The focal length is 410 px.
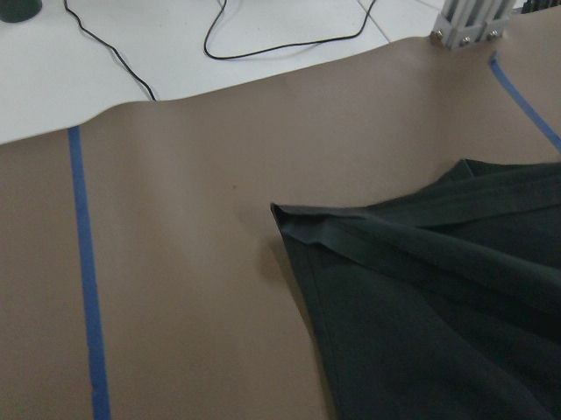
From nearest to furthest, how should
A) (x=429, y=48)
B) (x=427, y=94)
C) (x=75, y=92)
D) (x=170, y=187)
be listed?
(x=170, y=187), (x=427, y=94), (x=429, y=48), (x=75, y=92)

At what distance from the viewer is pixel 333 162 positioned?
1.135ft

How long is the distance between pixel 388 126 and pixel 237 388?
25.0cm

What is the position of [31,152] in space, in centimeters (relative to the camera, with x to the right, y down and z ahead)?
(-21.8, -5.2, 35.6)

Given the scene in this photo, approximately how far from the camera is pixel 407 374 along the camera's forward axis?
0.257 meters

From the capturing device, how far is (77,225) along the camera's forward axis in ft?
1.042

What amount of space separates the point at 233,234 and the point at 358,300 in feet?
0.344

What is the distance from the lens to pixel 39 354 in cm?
26.8

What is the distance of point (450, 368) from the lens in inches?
10.09

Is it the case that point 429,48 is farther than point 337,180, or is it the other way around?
point 429,48

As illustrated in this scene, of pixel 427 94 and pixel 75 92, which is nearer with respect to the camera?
pixel 427 94

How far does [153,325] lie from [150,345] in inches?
0.53

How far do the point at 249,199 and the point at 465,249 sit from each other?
0.165 metres

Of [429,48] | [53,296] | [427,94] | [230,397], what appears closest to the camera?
[230,397]

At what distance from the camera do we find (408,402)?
249 mm

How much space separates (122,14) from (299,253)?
534 mm

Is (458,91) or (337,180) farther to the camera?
(458,91)

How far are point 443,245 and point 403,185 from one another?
0.205ft

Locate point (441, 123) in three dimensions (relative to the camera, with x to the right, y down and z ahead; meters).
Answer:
(0.144, -0.080, 0.366)

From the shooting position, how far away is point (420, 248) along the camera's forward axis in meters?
0.297

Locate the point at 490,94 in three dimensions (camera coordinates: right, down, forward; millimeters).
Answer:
(197, -112, 384)

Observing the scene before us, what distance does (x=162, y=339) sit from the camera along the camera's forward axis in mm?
272

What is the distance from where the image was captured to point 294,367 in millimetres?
263
